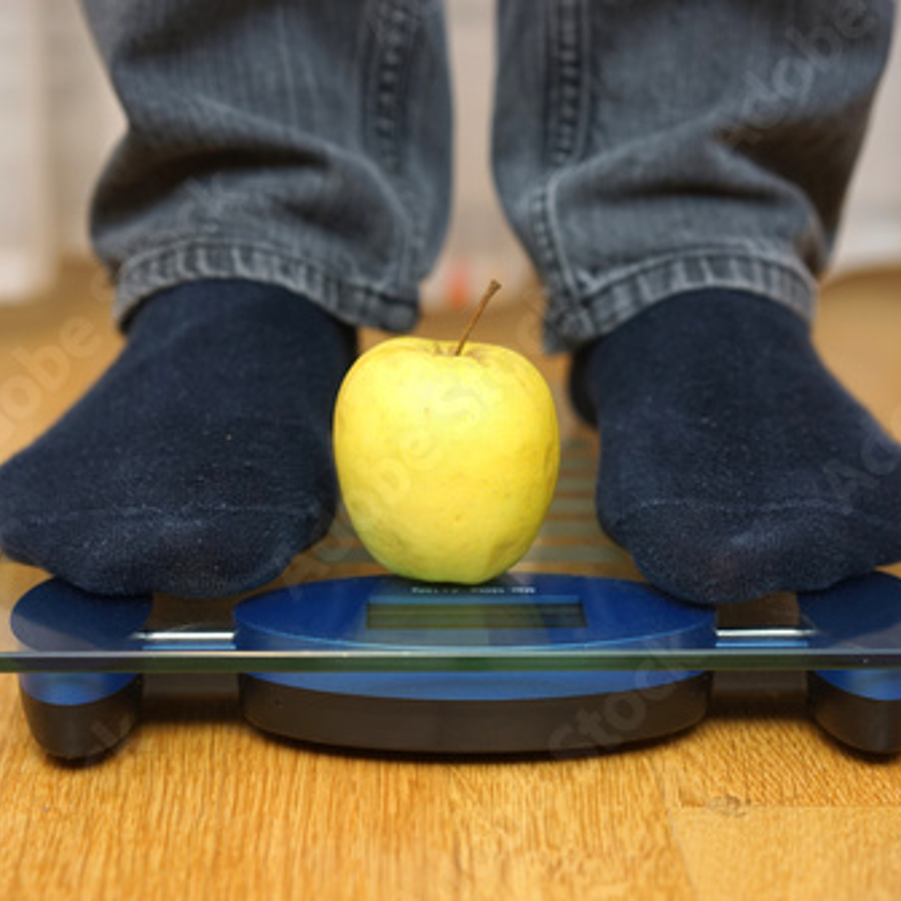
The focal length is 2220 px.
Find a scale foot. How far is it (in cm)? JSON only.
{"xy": [870, 706], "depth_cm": 64.4}
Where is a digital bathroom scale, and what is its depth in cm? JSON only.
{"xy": [475, 647], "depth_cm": 63.3}
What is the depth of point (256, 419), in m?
0.714
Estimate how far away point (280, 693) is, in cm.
64.7
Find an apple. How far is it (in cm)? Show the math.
Location: (446, 457)
Edges: (425, 339), (467, 583)
Size in the image = sqrt((467 - 425)^2 + (583 - 339)^2) = 248 px
Physical size: about 7.4 cm
Depth = focal length * physical size / size in the image = 2220 * 7.4 / 248 = 66.2 cm
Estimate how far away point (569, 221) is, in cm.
79.8
